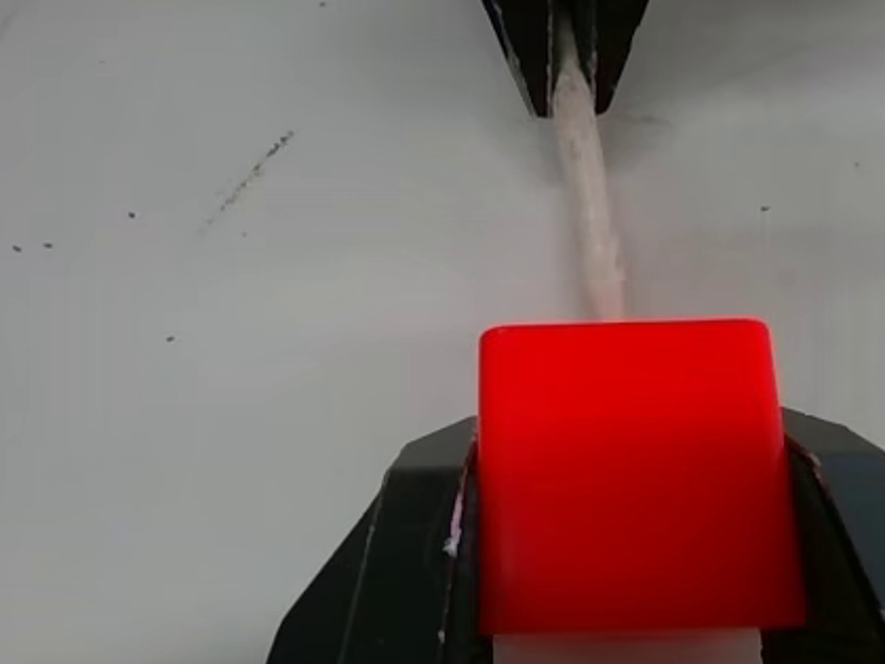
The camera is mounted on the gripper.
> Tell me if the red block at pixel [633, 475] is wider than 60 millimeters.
no
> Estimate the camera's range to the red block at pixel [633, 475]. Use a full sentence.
The estimated depth of the red block at pixel [633, 475] from the camera is 0.077 meters.
